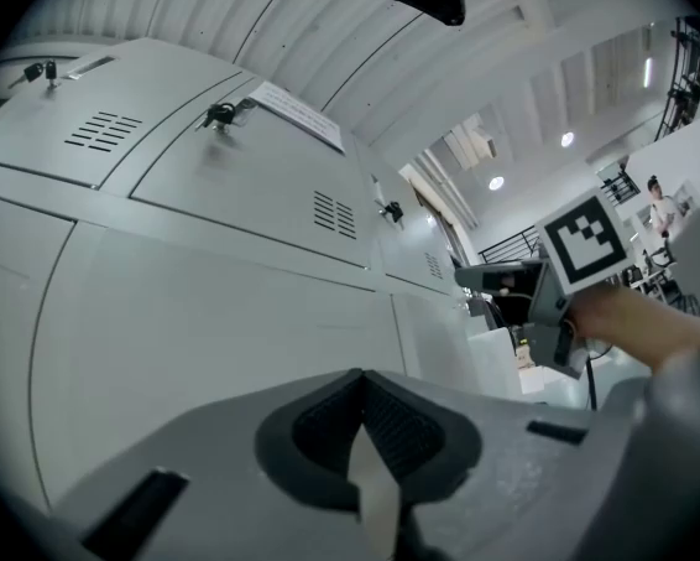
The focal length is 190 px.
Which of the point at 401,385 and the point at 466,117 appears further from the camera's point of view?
the point at 466,117

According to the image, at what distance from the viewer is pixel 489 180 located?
4.151 meters

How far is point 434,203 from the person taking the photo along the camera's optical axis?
4.484m

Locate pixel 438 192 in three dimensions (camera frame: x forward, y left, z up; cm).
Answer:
(420.7, -225.2, 227.5)

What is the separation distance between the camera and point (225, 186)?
0.151m

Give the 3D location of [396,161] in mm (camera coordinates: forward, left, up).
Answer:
(1318, -363, 962)

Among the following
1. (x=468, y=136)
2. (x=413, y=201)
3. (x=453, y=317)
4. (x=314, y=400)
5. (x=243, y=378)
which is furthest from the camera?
(x=468, y=136)

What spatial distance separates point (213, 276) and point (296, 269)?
72 millimetres

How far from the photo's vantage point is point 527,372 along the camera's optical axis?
2.313 m

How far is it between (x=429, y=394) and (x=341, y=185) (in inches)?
12.06

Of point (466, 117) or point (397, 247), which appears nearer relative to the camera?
point (397, 247)

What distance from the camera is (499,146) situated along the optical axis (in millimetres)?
3232

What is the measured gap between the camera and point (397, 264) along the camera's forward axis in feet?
0.999

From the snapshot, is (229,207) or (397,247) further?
(397,247)

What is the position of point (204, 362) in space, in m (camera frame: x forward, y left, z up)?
(0.097, 0.092, -0.051)

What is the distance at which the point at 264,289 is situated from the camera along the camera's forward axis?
14.4 cm

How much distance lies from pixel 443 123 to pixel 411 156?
0.358 metres

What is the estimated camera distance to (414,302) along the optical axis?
28.5 centimetres

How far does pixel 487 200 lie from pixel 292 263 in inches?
273.31

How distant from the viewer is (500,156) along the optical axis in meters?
3.454

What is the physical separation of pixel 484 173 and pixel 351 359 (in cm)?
613.8

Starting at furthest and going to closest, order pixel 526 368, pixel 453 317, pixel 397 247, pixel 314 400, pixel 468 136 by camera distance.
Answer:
1. pixel 468 136
2. pixel 526 368
3. pixel 453 317
4. pixel 397 247
5. pixel 314 400

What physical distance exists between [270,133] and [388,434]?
354 millimetres
